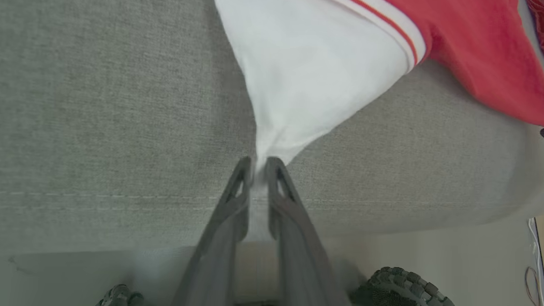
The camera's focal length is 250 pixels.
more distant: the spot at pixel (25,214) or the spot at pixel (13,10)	the spot at pixel (25,214)
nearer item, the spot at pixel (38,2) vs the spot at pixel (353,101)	the spot at pixel (38,2)
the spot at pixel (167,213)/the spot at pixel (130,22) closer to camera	the spot at pixel (130,22)
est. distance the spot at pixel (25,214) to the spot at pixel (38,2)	8.8 centimetres
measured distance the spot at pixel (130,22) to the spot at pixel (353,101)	11.0 centimetres
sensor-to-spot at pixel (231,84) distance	12.4 centimetres
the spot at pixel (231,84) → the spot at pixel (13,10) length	8.9 centimetres
